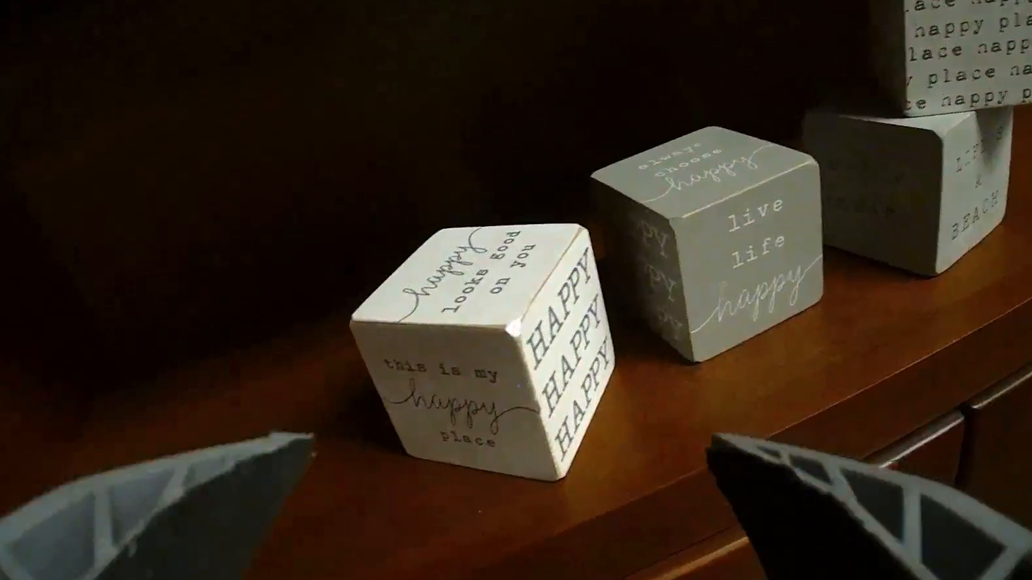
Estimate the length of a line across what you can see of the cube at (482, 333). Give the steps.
Actual size ≈ 10.4 cm
Endpoints: (479, 227), (487, 469)
Size in pixels = √((487 - 479)² + (469 - 227)²) = 242 px
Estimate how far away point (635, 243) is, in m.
0.291
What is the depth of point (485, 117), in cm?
46.1
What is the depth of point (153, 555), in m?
0.075
